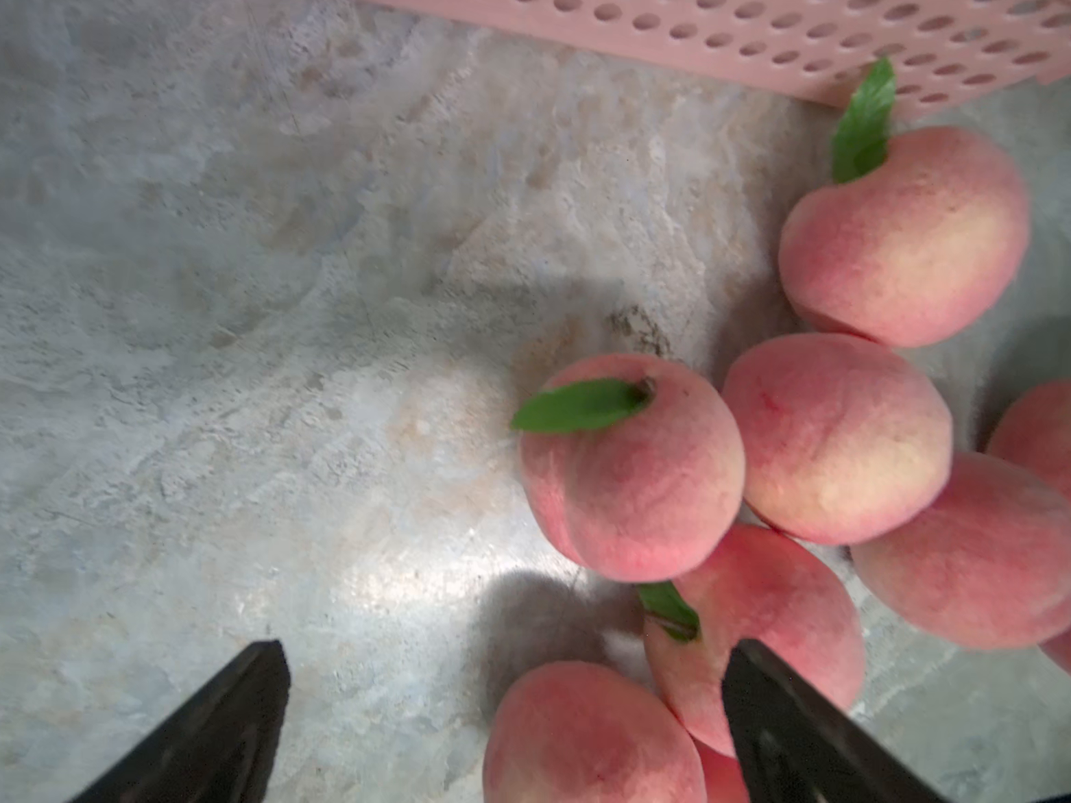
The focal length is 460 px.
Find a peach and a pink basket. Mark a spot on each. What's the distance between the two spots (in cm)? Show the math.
Peach: pixel (904, 244), depth ≈ 15.3 cm
Pink basket: pixel (786, 36), depth ≈ 16.2 cm
Difference across the image ≈ 7.9 cm
Depth difference = 16.2 - 15.3 = 0.9 cm
Total distance = √(difference across the image² + depth difference²) = √(7.9² + 0.9²) = 8.0 cm
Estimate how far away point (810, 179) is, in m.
0.21
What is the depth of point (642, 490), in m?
0.13
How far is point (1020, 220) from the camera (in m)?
0.15
